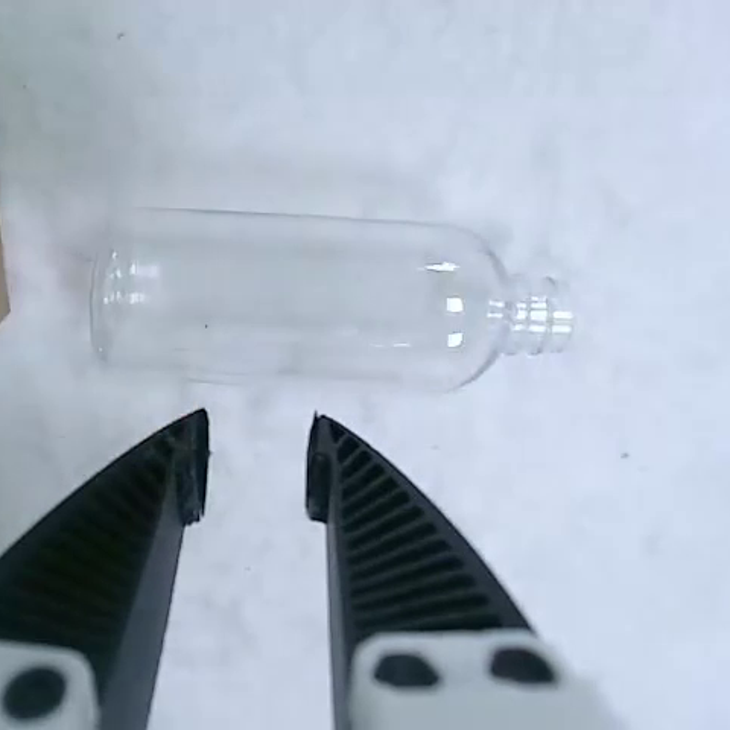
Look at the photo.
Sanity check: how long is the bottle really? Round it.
13 centimeters
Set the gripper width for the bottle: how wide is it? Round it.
5 centimeters
